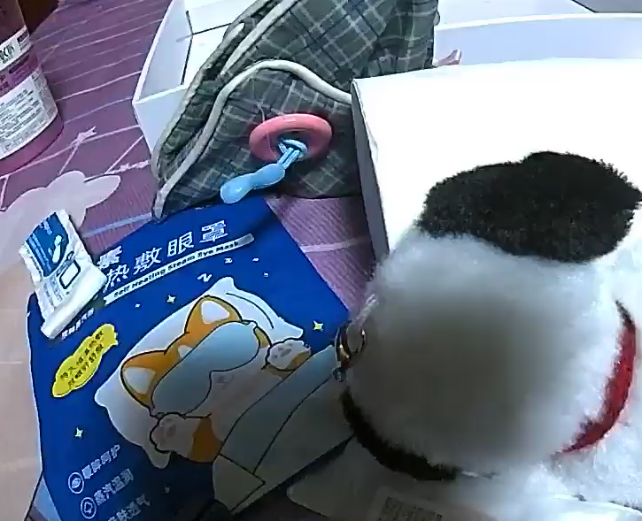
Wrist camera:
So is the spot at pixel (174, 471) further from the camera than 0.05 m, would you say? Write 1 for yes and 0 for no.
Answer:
1
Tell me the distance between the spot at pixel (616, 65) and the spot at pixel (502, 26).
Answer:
About 9.4 cm.
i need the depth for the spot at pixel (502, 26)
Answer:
About 19.6 cm.
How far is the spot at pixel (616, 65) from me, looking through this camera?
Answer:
About 11.4 cm.
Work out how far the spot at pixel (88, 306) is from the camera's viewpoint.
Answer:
About 16.9 cm.
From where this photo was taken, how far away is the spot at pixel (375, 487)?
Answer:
About 10.7 cm.
